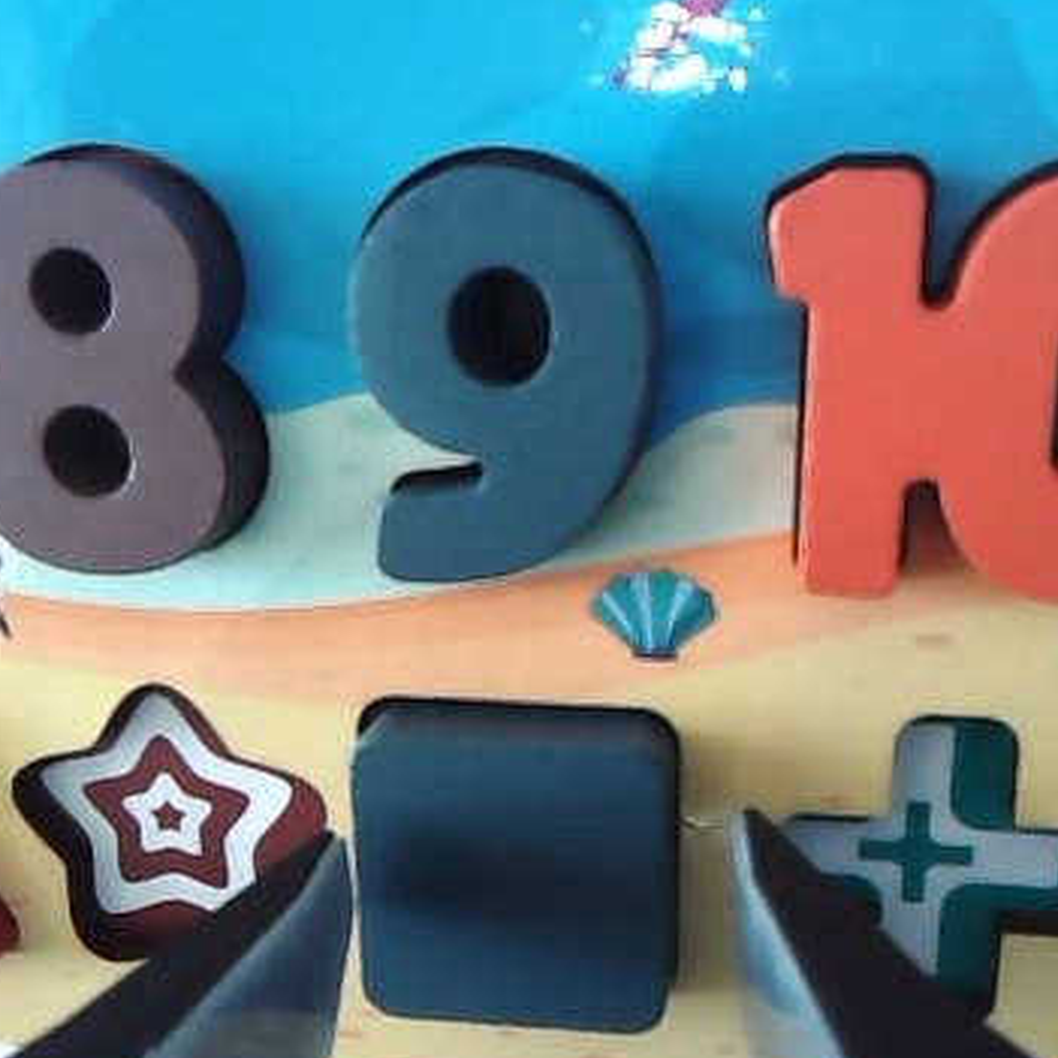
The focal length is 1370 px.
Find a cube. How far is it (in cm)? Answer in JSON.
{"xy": [516, 863], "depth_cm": 14.5}
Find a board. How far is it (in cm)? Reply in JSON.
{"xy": [541, 46], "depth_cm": 12.6}
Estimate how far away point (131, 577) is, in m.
0.151
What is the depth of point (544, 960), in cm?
14.8
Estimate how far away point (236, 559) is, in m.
0.148
